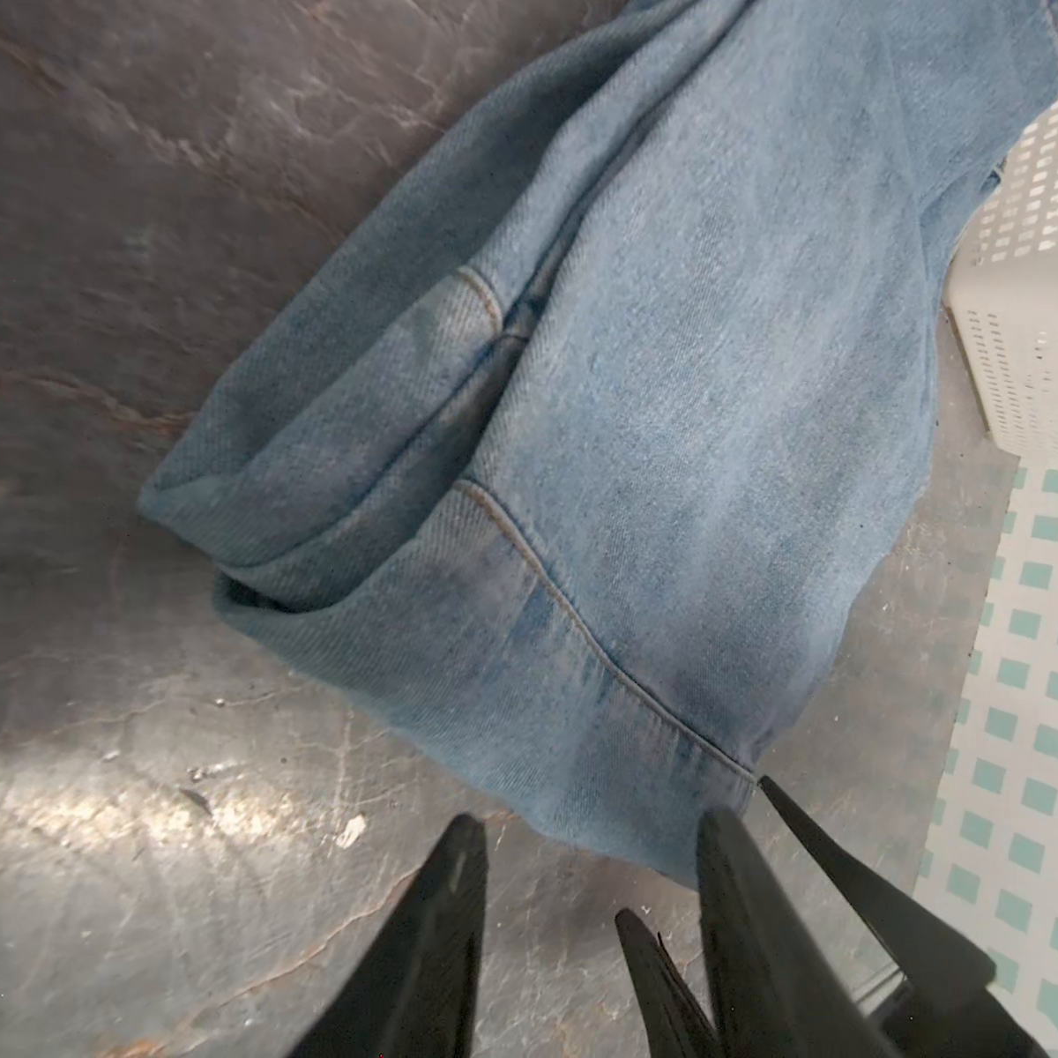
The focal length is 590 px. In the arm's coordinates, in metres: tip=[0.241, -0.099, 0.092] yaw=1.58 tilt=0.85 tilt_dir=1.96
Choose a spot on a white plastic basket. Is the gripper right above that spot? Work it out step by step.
White plastic basket: pixel (1054, 284)
Going straight down, the gripper lands at: (354, 684)
Offset right in the image ≈ 0.422 m
Offset up in the image ≈ 0.129 m
Image right, in the arm's axes = (cos(yaw), sin(yaw)) = (cos(1.58), sin(1.58)) = (-0.009, 1.000)
Image up, in the arm's axes = (-sin(yaw), cos(yaw)) = (-1.000, -0.009)
Move = offset right × image right + offset up × image up = 0.422 × (-0.009, 1.000) + 0.129 × (-1.000, -0.009) = (-0.133, 0.421) m
New position = tip + move = (0.241, -0.099) + (-0.133, 0.421) = (0.108, 0.322) m
Length of the move = √((-0.133)² + 0.421²) = 0.442 m
Lined up (within 0.02 m)? 0.442 ≥ 0.02, so no
